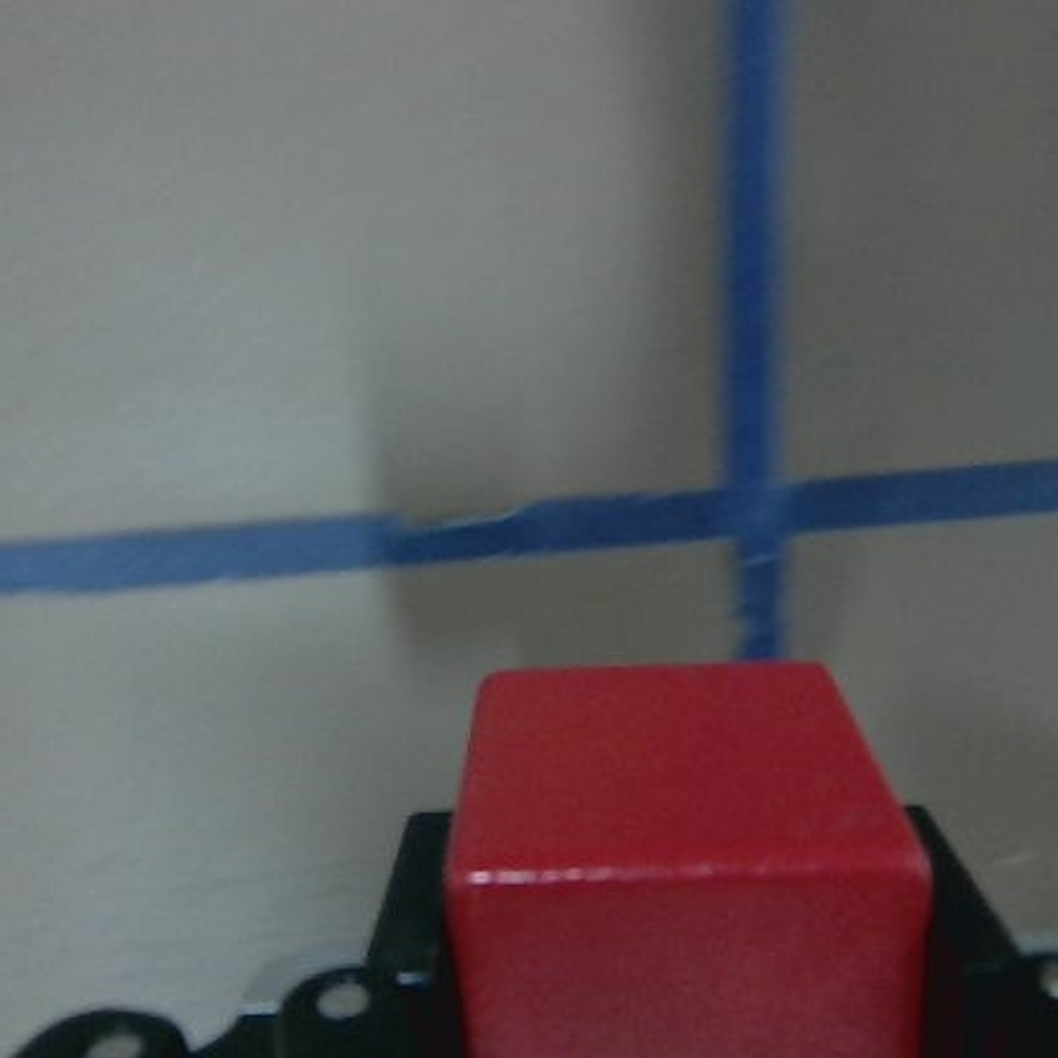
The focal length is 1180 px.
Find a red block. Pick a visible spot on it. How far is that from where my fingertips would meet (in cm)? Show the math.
Where the fingertips would meet: at (663, 874), depth ≈ 16.0 cm
Red block: at (686, 867), depth ≈ 11.7 cm
Ahead = object depth − fingertip depth = 11.7 − 16.0 = -4.3 cm
Right of the fingertips ≈ -0.1 cm
Down from the fingertips ≈ -1.6 cm
Total distance = √(ahead² + right² + down²) = √((-4.3)² + (-0.1)² + (-1.6)²) = 4.6 cm
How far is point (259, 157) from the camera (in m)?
0.195
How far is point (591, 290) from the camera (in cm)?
20.4
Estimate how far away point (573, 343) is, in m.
0.206
